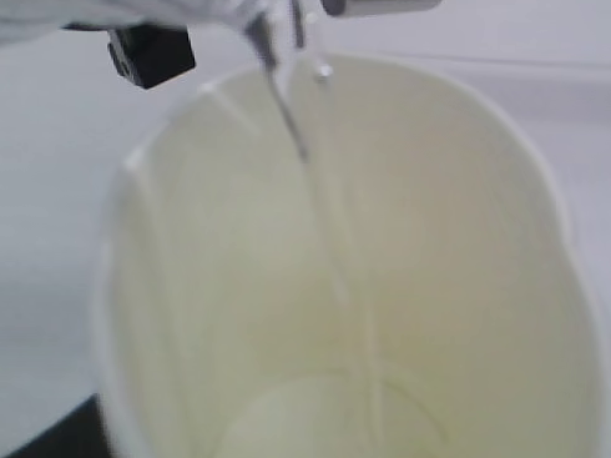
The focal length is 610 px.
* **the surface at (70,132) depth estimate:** 36.1 cm.
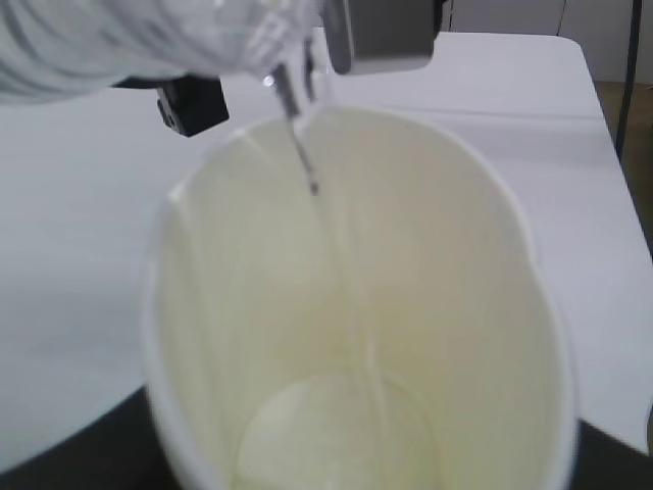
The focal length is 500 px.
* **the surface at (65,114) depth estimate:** 43.5 cm.
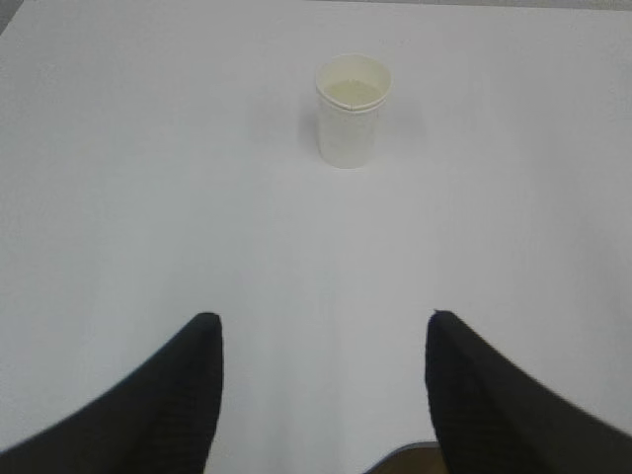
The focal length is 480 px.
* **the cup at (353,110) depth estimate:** 40.0 cm.
